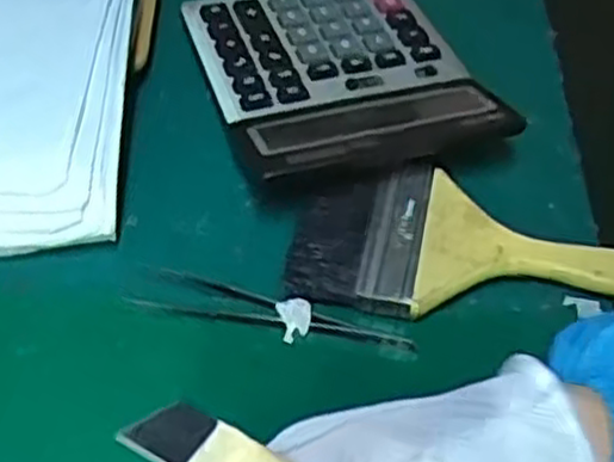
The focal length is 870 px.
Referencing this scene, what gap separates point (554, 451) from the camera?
0.288m

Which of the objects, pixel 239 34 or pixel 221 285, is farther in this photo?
pixel 239 34

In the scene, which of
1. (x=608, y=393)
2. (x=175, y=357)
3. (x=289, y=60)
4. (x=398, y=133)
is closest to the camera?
(x=608, y=393)

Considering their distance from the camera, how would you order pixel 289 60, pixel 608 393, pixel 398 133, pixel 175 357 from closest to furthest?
pixel 608 393 → pixel 175 357 → pixel 398 133 → pixel 289 60

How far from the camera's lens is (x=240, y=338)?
0.392 m

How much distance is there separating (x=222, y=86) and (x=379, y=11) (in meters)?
0.120

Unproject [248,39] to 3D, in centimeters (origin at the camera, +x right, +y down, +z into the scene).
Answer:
(-3.5, -11.4, 51.9)

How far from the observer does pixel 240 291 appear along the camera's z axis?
0.406m

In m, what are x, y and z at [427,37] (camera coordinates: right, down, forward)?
(0.073, -0.118, 0.525)

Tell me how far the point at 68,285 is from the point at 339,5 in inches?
9.82

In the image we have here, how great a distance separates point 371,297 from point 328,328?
0.079 feet

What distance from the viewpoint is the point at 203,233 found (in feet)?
1.432

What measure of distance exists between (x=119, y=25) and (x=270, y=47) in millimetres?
89

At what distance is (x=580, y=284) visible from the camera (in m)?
0.415

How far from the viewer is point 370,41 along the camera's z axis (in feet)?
1.697

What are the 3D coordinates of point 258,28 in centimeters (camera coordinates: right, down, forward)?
(-2.9, -12.2, 52.6)

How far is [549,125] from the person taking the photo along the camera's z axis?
18.87 inches

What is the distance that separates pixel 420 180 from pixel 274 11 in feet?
0.543

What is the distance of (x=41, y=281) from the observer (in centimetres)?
41.6

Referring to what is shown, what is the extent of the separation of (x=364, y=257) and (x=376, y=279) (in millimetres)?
14

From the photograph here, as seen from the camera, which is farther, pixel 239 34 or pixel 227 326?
pixel 239 34

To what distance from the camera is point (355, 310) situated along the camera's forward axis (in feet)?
1.316

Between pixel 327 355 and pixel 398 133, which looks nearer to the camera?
pixel 327 355
